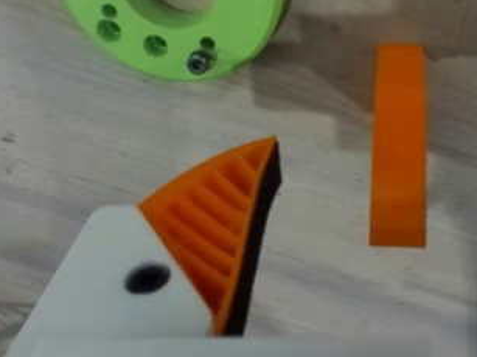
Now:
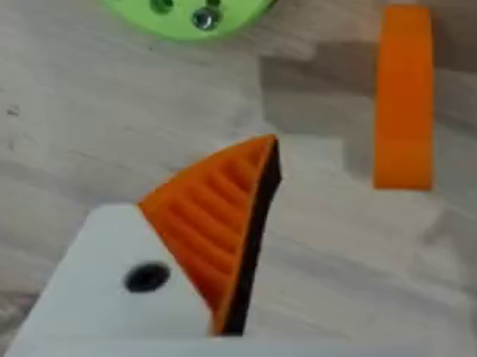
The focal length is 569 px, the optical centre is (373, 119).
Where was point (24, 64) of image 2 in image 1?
[17, 95]
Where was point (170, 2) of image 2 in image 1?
[164, 43]
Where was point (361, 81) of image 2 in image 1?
[354, 112]
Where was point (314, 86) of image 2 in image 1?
[308, 116]
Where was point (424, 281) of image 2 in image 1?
[415, 291]
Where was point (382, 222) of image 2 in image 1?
hidden
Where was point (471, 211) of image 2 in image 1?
[461, 230]
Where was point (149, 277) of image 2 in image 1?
on the gripper
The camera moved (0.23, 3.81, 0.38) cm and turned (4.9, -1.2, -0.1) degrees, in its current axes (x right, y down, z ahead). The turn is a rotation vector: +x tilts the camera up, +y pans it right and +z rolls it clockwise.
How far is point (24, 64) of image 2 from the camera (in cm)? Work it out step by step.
Match in image 1: (17, 95)
Lens distortion: small
Corrected for the turn = (17, 95) rotated by (-4.9, 1.2, 0.1) degrees = (33, 143)
Parallax in y = 143 - 64 = 79 px
Pixels from centre = 143 - 119 = 24 px
Depth = (focal length * move down - pixels from centre * move ahead) / parallax = (569 * 3.81 - 24 * 0.38) / 79 = (2167.89 - 9.12) / 79 = 2158.77 / 79 = 27.3 cm
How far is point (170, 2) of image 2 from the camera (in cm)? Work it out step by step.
Match in image 1: (164, 43)
Lens distortion: small
Corrected for the turn = (164, 43) rotated by (-4.9, 1.2, 0.1) degrees = (179, 92)
Parallax in y = 92 - 2 = 90 px
Pixels from centre = 92 - 119 = -27 px
Depth = (focal length * move down - pixels from centre * move ahead) / parallax = (569 * 3.81 - (-27) * 0.38) / 90 = (2167.89 - (-10.26)) / 90 = 2178.15 / 90 = 24.2 cm
